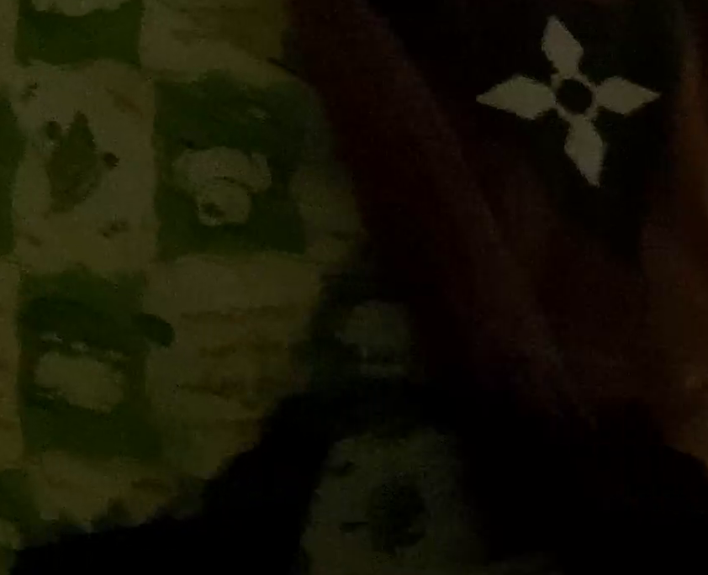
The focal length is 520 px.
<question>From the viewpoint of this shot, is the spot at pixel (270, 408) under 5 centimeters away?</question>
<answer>nope</answer>
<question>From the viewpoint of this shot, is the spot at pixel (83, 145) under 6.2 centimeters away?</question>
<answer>nope</answer>
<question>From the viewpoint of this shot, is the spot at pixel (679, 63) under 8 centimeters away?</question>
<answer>nope</answer>
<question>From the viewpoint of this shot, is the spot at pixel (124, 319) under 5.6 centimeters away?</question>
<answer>nope</answer>
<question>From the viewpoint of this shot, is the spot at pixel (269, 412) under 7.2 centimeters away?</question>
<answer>nope</answer>
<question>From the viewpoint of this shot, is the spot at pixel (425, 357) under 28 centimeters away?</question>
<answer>yep</answer>
